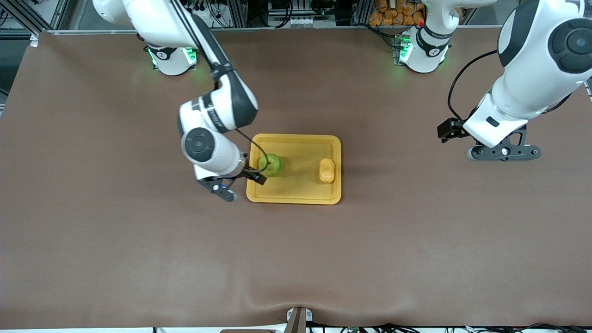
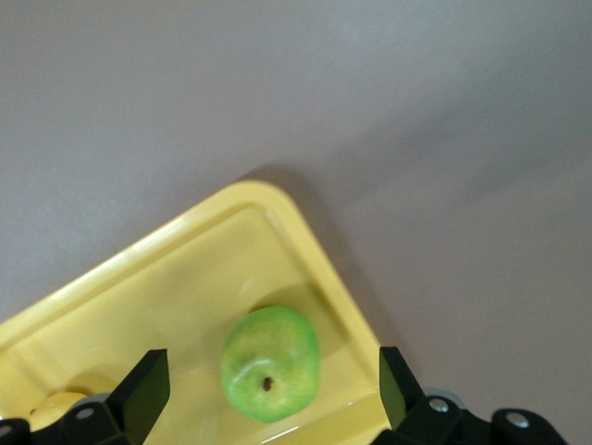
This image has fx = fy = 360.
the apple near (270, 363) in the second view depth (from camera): 25 cm
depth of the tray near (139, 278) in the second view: 30 cm
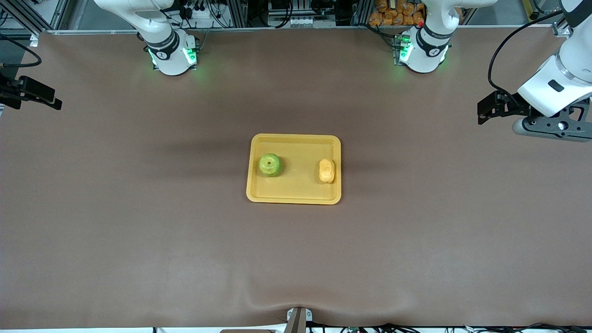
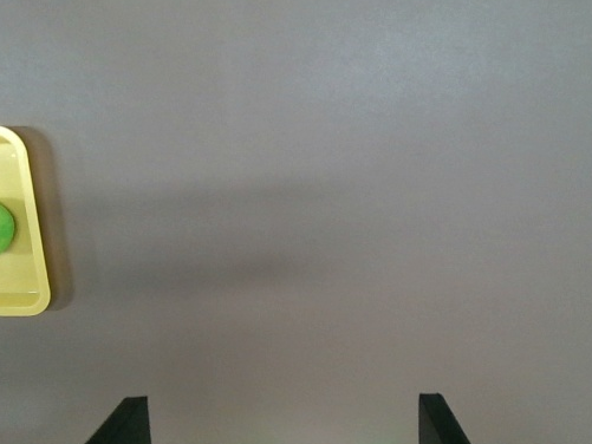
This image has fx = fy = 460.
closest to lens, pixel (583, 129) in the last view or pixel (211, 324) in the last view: pixel (583, 129) in the last view
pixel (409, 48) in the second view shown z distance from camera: 25 cm
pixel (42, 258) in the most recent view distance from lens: 64 cm
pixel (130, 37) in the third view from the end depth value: 25 cm
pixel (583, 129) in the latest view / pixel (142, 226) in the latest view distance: 60 cm
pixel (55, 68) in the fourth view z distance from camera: 61 cm
